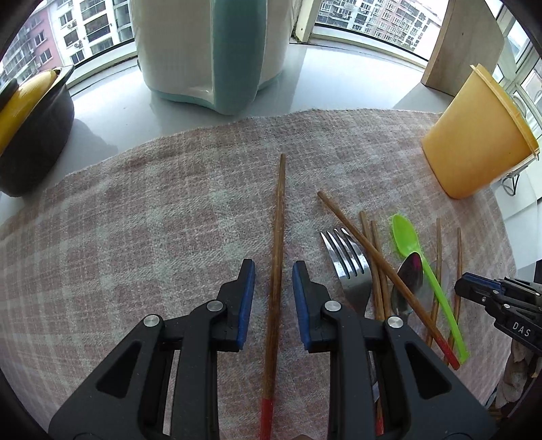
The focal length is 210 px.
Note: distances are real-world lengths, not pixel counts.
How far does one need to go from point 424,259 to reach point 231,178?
0.168 meters

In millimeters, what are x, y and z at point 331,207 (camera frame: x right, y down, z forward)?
(43, -5, 148)

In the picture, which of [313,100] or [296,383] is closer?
[296,383]

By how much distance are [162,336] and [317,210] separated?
12.7cm

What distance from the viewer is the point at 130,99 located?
0.177 m

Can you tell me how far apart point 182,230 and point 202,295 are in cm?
4.5

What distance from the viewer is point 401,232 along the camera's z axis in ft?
0.479

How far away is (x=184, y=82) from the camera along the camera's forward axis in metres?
0.144

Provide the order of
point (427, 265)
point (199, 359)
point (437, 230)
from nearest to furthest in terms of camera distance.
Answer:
1. point (199, 359)
2. point (427, 265)
3. point (437, 230)

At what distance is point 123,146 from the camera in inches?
5.92

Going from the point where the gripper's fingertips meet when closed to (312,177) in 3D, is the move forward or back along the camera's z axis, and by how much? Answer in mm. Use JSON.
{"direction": "forward", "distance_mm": 30}

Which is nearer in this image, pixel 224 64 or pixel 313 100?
pixel 224 64

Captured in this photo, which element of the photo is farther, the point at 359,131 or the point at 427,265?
the point at 359,131

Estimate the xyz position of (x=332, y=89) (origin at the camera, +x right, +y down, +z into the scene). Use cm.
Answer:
(7.6, -15.7, 22.3)

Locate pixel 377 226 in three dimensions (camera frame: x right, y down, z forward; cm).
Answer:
(8.5, 1.0, 15.4)

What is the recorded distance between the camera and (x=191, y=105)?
178 millimetres

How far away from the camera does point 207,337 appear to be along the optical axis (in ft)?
0.200

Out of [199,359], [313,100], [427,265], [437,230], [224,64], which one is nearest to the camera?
[199,359]

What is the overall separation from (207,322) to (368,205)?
0.478 ft

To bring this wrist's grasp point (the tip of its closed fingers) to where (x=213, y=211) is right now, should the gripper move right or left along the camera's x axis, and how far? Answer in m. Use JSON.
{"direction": "left", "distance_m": 0.040}

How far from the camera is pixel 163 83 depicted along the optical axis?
14.8 cm

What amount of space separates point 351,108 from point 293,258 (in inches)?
7.39

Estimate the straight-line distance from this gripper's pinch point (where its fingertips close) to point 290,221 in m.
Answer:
0.035

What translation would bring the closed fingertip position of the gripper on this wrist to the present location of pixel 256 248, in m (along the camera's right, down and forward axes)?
(-0.010, -0.012, 0.003)

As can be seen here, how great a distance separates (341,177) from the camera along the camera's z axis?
16.6 centimetres

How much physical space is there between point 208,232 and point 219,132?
8.7 cm

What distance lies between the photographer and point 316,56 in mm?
266
